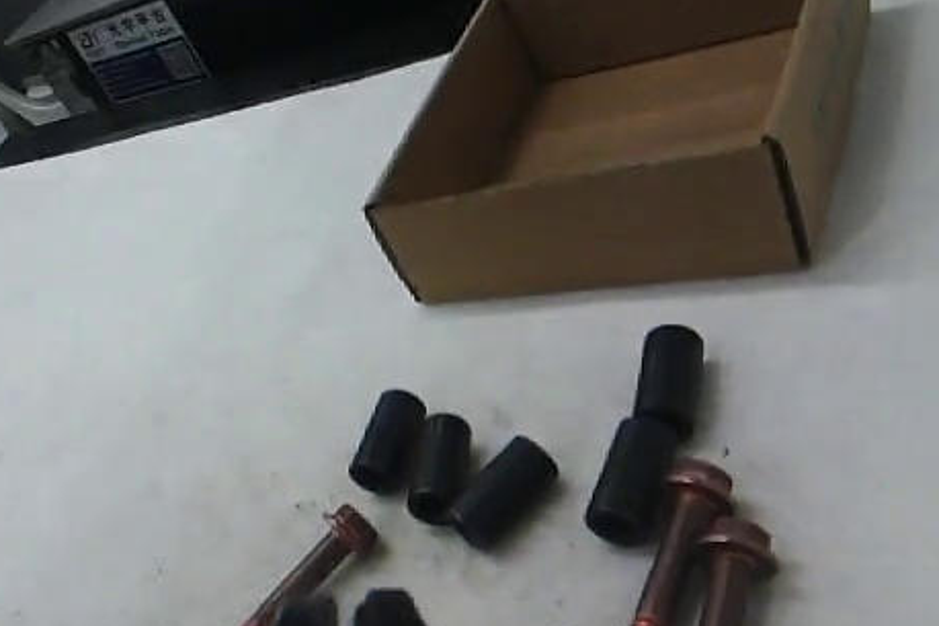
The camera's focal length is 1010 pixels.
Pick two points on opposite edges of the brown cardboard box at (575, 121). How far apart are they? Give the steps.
Actual span ~ 16.7 cm
Endpoints: (404, 137), (851, 97)
Span in pixels = sqrt((851 - 404)**2 + (137 - 97)**2) = 449 px
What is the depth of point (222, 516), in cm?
37.8
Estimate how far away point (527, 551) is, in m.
0.305
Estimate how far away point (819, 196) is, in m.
0.336
